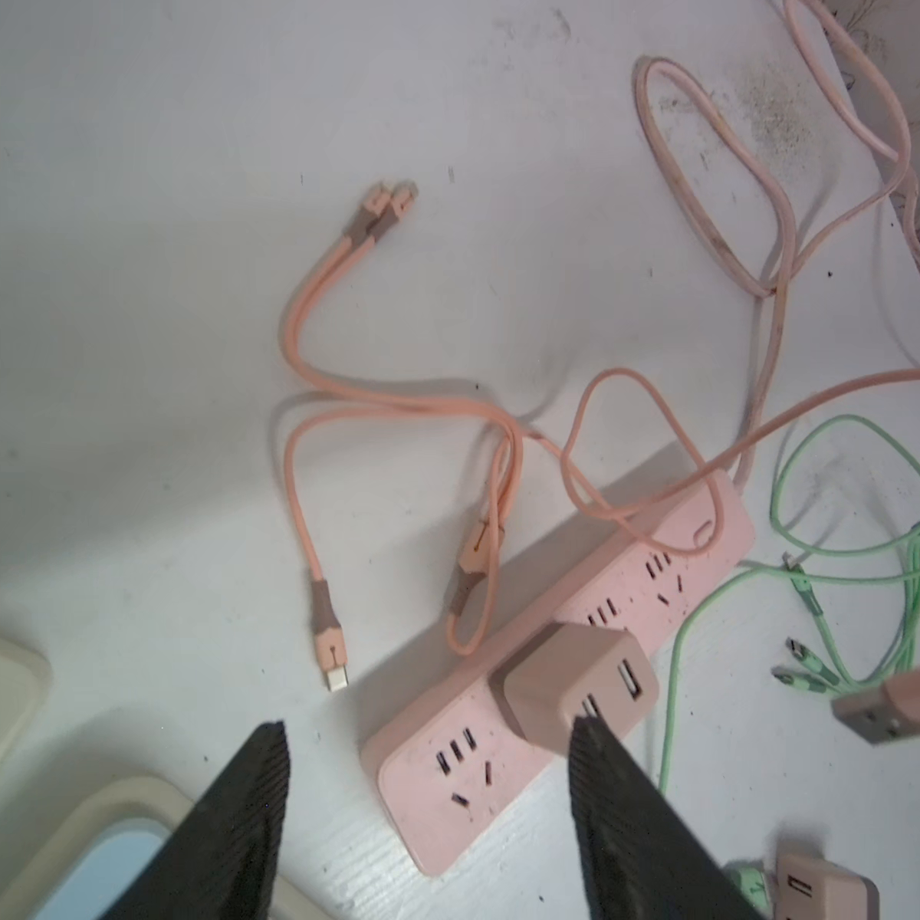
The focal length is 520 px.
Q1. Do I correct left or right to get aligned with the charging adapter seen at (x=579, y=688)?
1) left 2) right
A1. 2

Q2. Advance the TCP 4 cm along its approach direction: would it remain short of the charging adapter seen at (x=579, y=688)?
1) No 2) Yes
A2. 2

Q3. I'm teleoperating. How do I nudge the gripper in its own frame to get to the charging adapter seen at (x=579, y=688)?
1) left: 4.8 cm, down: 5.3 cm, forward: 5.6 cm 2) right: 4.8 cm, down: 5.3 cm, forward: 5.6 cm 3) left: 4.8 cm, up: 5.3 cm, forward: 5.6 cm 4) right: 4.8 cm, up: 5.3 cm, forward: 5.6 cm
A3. 2

